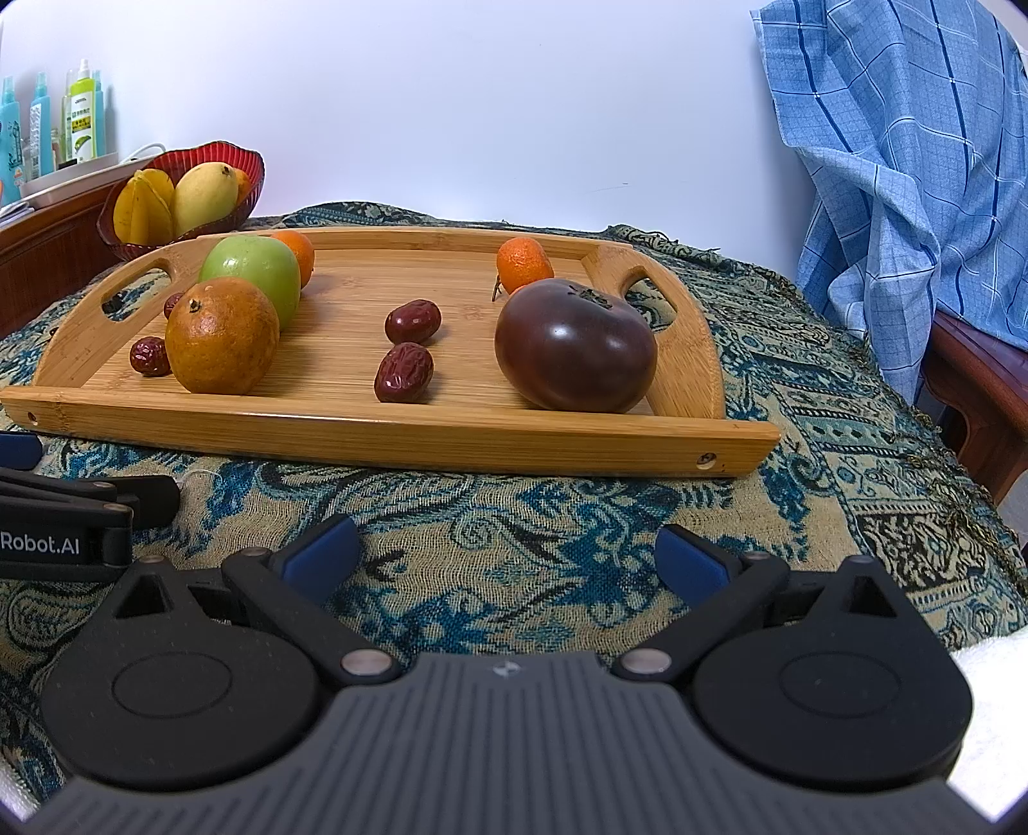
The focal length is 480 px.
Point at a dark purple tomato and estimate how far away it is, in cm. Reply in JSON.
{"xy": [576, 344], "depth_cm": 16.9}
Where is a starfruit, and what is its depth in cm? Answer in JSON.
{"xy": [145, 206], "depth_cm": 35.6}
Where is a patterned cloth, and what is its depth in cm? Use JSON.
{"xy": [868, 450], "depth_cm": 21.8}
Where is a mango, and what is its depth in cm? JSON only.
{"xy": [206, 193], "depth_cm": 39.2}
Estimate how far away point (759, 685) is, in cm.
4.4
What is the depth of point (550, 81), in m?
0.542
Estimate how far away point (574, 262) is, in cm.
37.4
